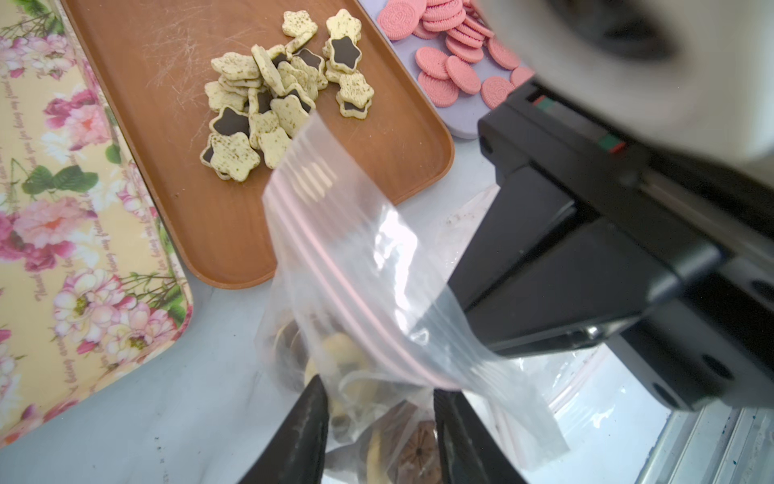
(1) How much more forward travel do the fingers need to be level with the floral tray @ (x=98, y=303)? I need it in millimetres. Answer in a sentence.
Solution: To be level with the floral tray @ (x=98, y=303), the gripper must still advance 64 millimetres.
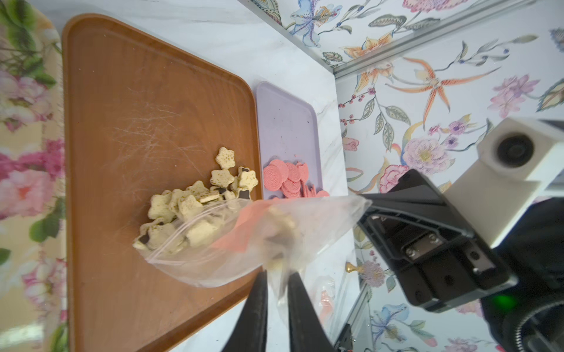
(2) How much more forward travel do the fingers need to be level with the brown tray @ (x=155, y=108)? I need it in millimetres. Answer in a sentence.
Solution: To be level with the brown tray @ (x=155, y=108), the gripper must still advance 163 millimetres.
